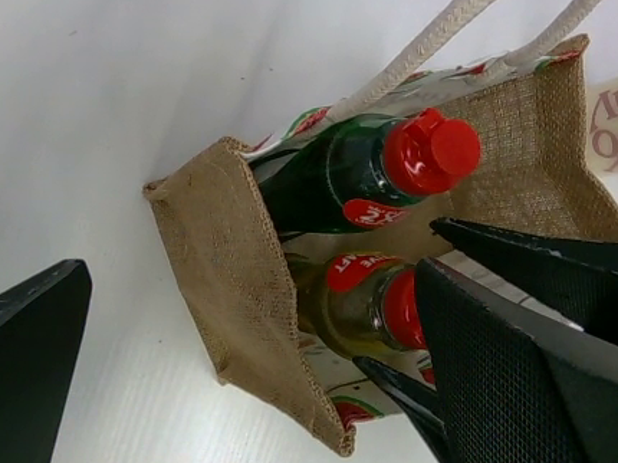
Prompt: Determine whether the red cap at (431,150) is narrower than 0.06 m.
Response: Yes.

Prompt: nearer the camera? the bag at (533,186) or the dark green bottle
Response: The dark green bottle is closer to the camera.

